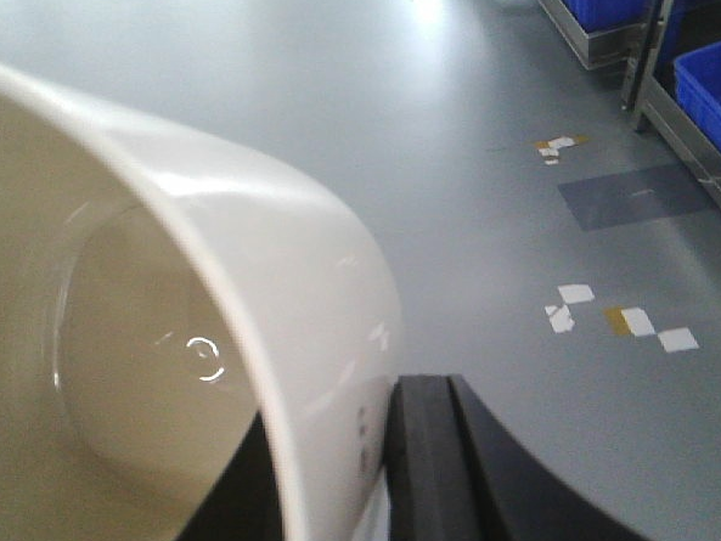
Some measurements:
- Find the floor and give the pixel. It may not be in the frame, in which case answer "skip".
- (499,119)
